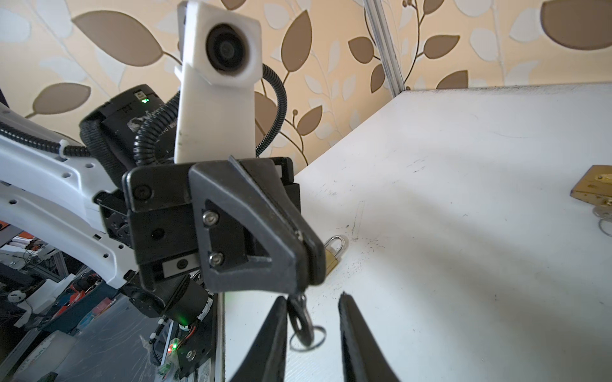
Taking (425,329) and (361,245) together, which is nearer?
(425,329)

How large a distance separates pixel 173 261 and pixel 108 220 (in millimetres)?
150

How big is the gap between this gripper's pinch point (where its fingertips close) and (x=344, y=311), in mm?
19

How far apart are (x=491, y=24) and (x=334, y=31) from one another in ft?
1.257

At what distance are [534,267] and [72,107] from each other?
85.2 centimetres

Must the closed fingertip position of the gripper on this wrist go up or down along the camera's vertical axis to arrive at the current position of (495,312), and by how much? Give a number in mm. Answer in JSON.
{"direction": "down", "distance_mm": 65}

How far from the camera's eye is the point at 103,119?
151 mm

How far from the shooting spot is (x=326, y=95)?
693 mm

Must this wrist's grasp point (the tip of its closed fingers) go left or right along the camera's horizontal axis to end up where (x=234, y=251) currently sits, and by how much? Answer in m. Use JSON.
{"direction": "left", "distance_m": 0.042}

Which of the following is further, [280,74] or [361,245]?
[280,74]

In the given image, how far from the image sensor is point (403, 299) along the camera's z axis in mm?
256

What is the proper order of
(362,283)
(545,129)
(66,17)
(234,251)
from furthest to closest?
(66,17) → (545,129) → (362,283) → (234,251)

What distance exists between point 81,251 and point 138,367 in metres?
0.256

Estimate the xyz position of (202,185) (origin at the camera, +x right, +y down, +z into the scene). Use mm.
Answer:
(-54, 0, 104)

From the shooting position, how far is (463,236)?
0.900ft

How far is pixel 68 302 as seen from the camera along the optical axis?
686 mm

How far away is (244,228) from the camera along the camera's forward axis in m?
0.119

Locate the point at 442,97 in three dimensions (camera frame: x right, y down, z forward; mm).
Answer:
(333, -213, 553)

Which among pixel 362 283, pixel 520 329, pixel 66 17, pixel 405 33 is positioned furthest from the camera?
pixel 405 33

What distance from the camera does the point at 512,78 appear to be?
463 millimetres

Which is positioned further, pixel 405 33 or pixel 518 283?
pixel 405 33

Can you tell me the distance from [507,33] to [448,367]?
0.563 m

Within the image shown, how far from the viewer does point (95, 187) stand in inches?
8.35

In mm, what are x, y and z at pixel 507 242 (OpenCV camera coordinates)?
(221, 61, 244)

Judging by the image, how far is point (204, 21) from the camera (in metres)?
0.096

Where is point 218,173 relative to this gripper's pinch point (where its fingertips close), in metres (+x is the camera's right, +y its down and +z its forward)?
(-0.046, -0.056, 0.012)

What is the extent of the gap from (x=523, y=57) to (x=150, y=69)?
0.817 metres
